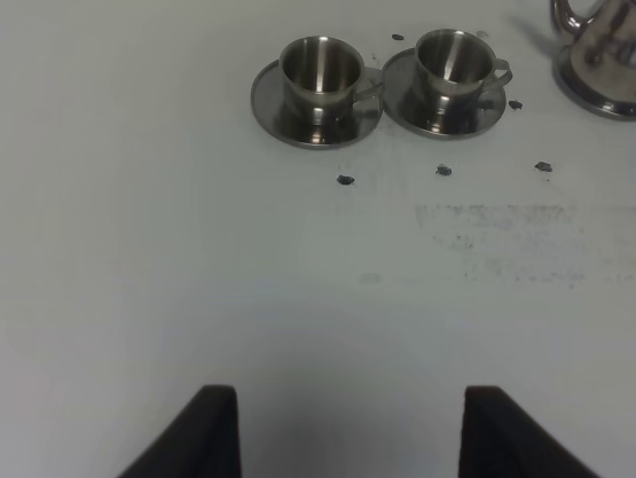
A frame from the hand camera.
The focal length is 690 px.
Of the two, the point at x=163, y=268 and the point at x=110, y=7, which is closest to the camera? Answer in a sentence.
Of the point at x=163, y=268 and the point at x=110, y=7, the shallower in depth is the point at x=163, y=268.
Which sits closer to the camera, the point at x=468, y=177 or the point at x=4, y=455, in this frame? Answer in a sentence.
Comparing the point at x=468, y=177 with the point at x=4, y=455, the nearer to the camera is the point at x=4, y=455.
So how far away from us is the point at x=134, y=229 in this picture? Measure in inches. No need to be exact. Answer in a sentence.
The range from the camera to the point at x=134, y=229 is 16 inches.
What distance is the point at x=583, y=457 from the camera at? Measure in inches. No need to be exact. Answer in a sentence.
By my estimate, the point at x=583, y=457 is 13 inches from the camera.
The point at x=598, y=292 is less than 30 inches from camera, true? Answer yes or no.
Yes.
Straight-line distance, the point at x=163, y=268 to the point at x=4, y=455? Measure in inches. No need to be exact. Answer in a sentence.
The distance of the point at x=163, y=268 from the point at x=4, y=455 is about 5 inches.
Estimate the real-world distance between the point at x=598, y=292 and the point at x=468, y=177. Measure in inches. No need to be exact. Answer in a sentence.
The point at x=468, y=177 lies at a distance from the point at x=598, y=292 of about 4 inches.
